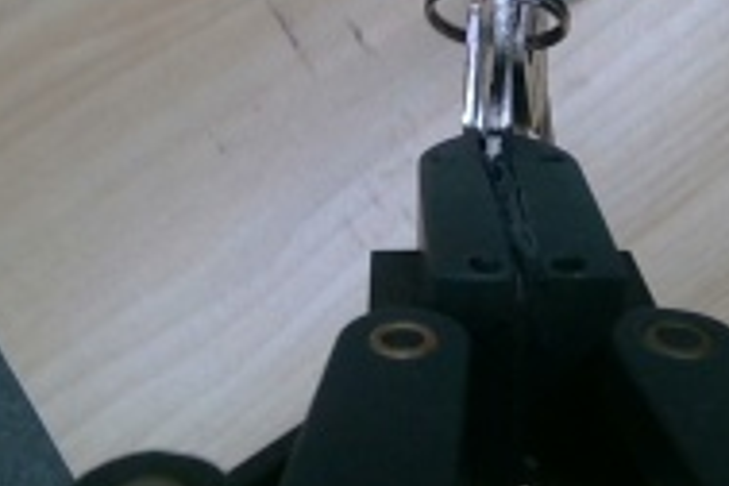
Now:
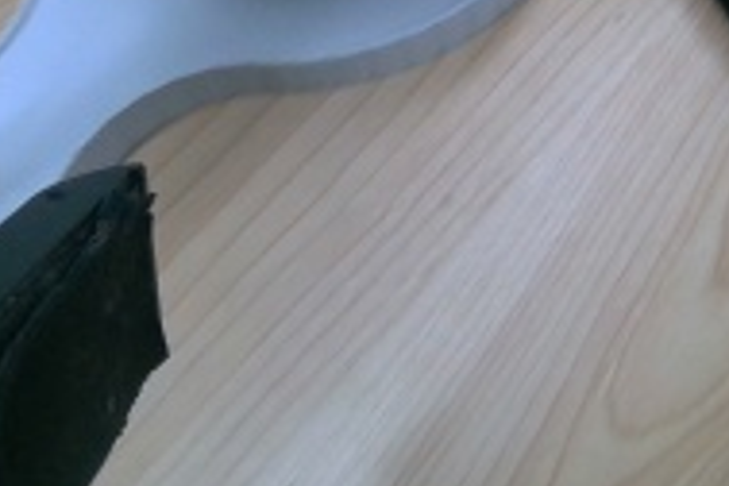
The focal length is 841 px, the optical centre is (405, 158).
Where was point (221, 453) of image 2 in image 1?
[717, 139]
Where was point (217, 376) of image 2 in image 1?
[720, 88]
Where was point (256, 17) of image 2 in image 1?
out of view
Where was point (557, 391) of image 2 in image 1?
out of view
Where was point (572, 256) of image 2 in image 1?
out of view
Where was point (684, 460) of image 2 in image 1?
out of view
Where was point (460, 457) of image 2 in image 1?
out of view
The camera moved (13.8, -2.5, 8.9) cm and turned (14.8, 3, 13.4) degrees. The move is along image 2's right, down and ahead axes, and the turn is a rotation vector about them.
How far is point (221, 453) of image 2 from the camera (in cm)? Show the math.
Match in image 1: (717, 139)
Lens distortion: small
Without the rotation = (717, 139) rotated by (-14.8, -3, -13.4) degrees = (685, 288)
Disparity in x = 685 − 221 = 464 px
Pixels from centre = 685 − 405 = 280 px
Depth = (focal length × move right − pixels from centre × move ahead) ÷ disparity = (841 × 13.8 − 280 × 8.9) ÷ 464 = (11605.8 − 2492) ÷ 464 = 9113.8 ÷ 464 = 19.6 cm
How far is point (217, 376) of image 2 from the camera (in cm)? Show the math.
Match in image 1: (720, 88)
Lens distortion: small
Without the rotation = (720, 88) rotated by (-14.8, -3, -13.4) degrees = (672, 239)
Disparity in x = 672 − 217 = 455 px
Pixels from centre = 672 − 405 = 267 px
Depth = (focal length × move right − pixels from centre × move ahead) ÷ disparity = (841 × 13.8 − 267 × 8.9) ÷ 455 = (11605.8 − 2376.3) ÷ 455 = 9229.5 ÷ 455 = 20.3 cm
